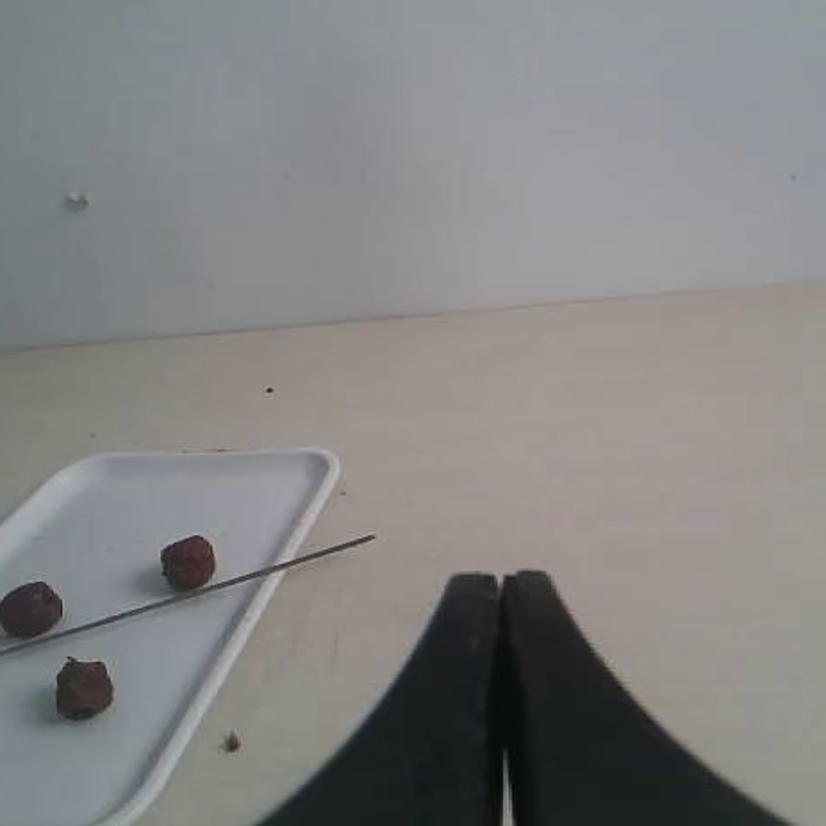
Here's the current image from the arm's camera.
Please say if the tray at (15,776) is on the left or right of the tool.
Left

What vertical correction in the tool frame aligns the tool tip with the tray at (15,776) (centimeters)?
19.6 centimeters down

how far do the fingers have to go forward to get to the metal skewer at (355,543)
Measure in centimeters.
Roughly 30.8 centimeters

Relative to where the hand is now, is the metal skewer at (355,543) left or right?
Left

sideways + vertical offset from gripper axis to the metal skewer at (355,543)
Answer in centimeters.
6.7 centimeters left, then 16.3 centimeters down

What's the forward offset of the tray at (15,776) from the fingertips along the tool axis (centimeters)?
Roughly 18.3 centimeters

